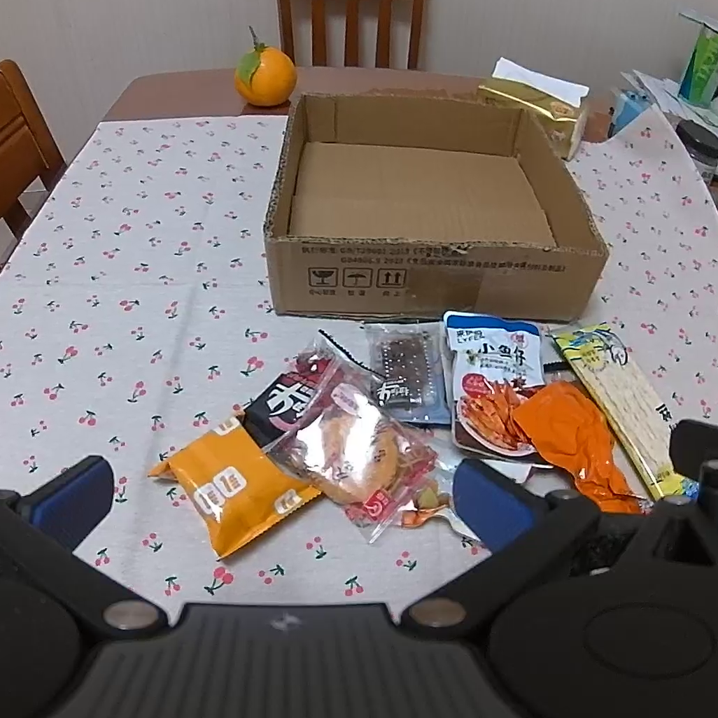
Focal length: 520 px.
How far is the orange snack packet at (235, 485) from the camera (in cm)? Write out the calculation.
Actual span ~ 6.6 cm
Opposite edges: (197, 440), (270, 527)
Apparent span = sqrt((270 - 197)**2 + (527 - 440)**2) = 114 px
Distance = focal length * actual span / apparent span = 520 * 6.6 / 114 = 30.1 cm
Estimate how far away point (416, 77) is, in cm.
68.1
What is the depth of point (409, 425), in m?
0.304
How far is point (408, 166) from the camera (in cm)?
50.1
